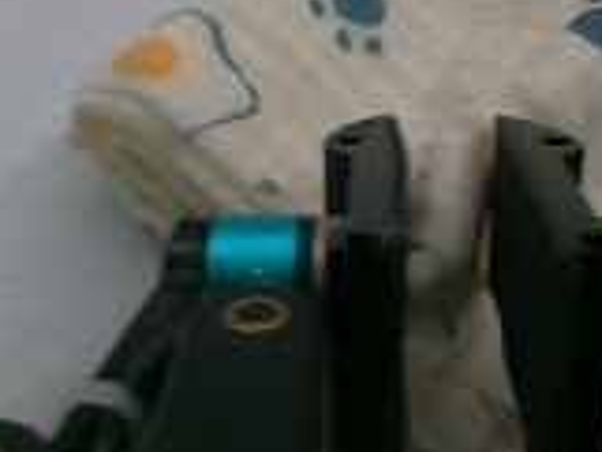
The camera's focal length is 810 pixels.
Prompt: Which is the more faraway one, the spot at (293, 54) or the spot at (588, 345)?
Response: the spot at (293, 54)

Prompt: i need the depth for the spot at (521, 214)
Response: approximately 0.086 m

Prompt: Tell me the distance between the camera and the spot at (218, 207).
Response: approximately 0.102 m

Prompt: Check which of the spot at (559, 147) and the spot at (61, 386) is farther from the camera.
Response: the spot at (61, 386)

Prompt: Depth of the spot at (368, 136) from the viewer?
Response: approximately 0.094 m

Prompt: Find the real distance, not the image one, between the spot at (218, 207) and the spot at (559, 147).
Response: approximately 0.042 m

